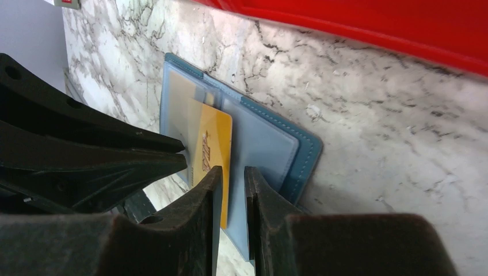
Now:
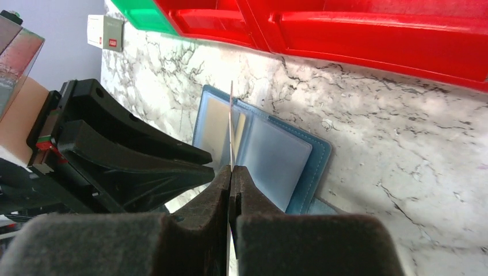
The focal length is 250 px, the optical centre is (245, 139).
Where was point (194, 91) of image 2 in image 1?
[157, 61]
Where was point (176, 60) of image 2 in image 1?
[135, 20]
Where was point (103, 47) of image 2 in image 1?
[56, 3]
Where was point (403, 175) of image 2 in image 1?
[416, 192]
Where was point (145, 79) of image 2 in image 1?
[107, 44]
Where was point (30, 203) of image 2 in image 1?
out of view
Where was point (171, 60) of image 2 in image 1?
[129, 20]
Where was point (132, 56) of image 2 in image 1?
[91, 14]
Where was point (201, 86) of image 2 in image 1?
[163, 54]
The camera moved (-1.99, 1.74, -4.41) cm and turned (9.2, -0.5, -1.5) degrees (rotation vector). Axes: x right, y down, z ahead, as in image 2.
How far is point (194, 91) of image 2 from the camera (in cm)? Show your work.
Match in image 1: (157, 61)
Lens distortion: small
Corrected for the turn = (157, 61) rotated by (-9.2, 0.5, 1.5) degrees = (164, 101)
Shift in x = 164 - 194 = -30 px
Pixels from centre = 164 - 245 = -81 px
Depth = (focal length * move right - pixels from centre * move ahead) / shift = (250 * (-1.99) - (-81) * (-4.41)) / (-30) = (-497.5 - 357.21) / (-30) = -854.71 / (-30) = 28.5 cm
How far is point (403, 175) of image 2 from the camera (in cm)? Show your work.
Match in image 1: (416, 192)
Lens distortion: small
Corrected for the turn = (416, 192) rotated by (-9.2, 0.5, 1.5) degrees = (426, 241)
Shift in y = 241 - 175 = 66 px
Pixels from centre = 241 - 139 = 102 px
Depth = (focal length * move down - pixels from centre * move ahead) / shift = (250 * 1.74 - 102 * (-4.41)) / 66 = (435 - (-449.82)) / 66 = 884.82 / 66 = 13.4 cm
